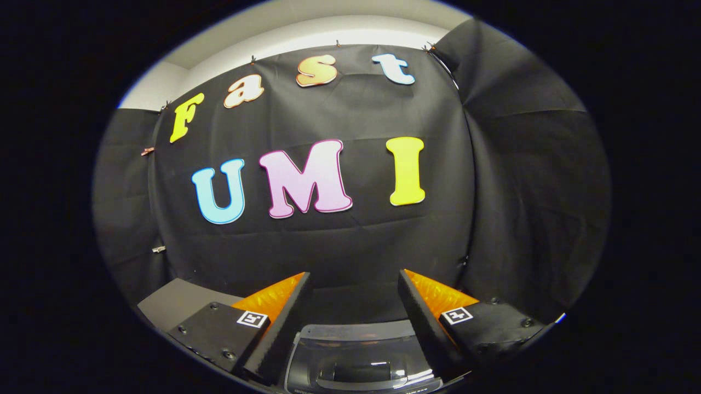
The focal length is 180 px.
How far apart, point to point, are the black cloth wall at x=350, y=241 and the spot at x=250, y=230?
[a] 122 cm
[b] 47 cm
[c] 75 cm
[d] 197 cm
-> [b] 47 cm
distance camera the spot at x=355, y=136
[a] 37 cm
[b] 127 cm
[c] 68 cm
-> [c] 68 cm
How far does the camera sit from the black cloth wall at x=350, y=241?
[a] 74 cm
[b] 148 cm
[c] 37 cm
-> [a] 74 cm
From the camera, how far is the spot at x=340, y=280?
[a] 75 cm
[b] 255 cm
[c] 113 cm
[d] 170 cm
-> [a] 75 cm
